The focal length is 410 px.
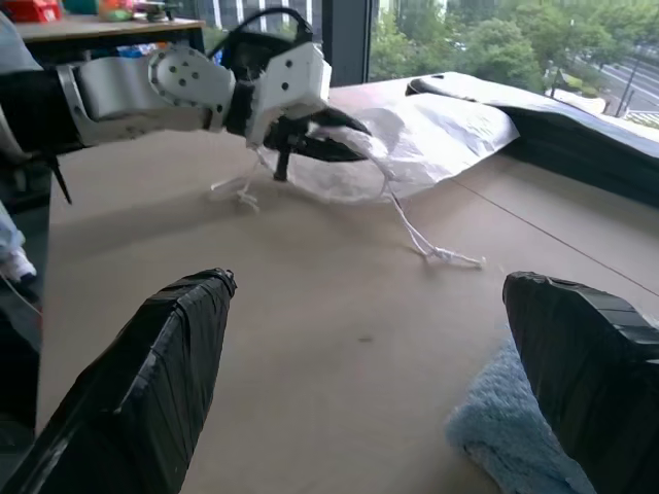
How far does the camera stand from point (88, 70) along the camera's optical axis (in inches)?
11.76

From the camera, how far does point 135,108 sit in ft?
1.004

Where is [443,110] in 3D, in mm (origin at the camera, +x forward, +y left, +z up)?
(452, -138, 147)

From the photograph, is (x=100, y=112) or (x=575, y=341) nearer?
(x=575, y=341)

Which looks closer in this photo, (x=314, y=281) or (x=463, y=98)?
(x=314, y=281)

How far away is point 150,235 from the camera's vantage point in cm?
34.5

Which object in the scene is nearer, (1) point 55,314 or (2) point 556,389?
(2) point 556,389

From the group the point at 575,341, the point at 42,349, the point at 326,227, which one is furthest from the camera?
the point at 326,227

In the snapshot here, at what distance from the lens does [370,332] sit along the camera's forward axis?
25.1 cm

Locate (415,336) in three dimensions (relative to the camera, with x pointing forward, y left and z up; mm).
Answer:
(249, -59, -57)

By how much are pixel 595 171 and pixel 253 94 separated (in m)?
0.370

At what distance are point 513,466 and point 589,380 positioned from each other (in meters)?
0.135

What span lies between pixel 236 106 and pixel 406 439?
0.275 metres

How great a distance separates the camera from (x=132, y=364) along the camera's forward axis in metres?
0.061

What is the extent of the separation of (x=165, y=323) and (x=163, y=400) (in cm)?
1.3

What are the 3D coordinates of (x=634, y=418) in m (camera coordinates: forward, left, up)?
(0.060, -0.047, -0.026)

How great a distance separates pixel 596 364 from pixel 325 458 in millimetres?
147

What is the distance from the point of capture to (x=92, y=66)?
0.299m

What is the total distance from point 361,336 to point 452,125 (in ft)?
0.942

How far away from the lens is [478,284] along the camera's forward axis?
0.952 ft

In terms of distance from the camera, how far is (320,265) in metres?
0.310

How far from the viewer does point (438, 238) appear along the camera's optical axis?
0.336m

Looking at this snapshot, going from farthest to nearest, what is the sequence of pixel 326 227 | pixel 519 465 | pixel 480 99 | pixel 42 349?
1. pixel 480 99
2. pixel 326 227
3. pixel 42 349
4. pixel 519 465
